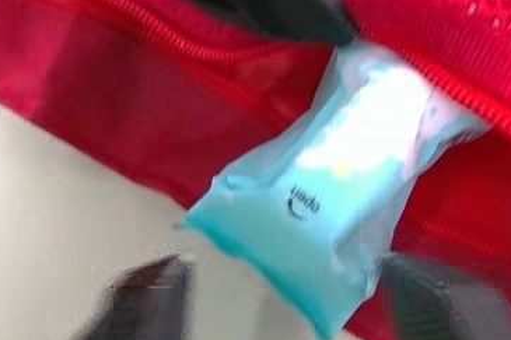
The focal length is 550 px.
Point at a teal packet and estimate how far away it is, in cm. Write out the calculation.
Position in the image: (307, 207)
Endpoints: (262, 273), (427, 82)
Size in the image = √((427 - 262)² + (273 - 82)²) = 252 px
Physical size ≈ 5.2 cm
Distance = focal length × physical size / size in the image = 550 × 5.2 / 252 = 11.3 cm
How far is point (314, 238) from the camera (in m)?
0.105
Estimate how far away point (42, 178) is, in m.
0.155
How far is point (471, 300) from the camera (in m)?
0.071
